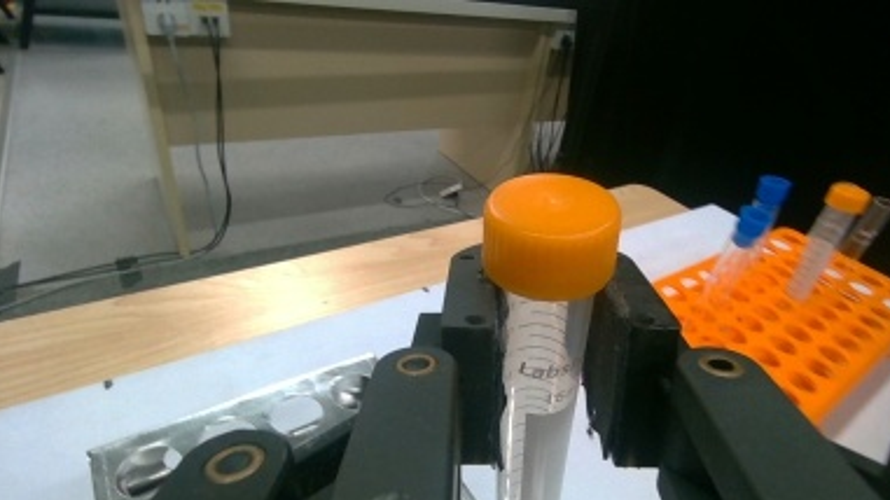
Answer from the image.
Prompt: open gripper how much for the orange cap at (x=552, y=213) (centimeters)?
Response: Roughly 2.3 cm.

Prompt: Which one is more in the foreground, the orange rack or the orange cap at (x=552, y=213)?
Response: The orange cap sits closer.

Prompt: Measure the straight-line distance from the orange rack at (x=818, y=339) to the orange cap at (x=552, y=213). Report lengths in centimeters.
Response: Straight line: 31.4 cm.

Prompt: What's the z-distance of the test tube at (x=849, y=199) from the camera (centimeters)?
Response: Depth: 31.4 cm.

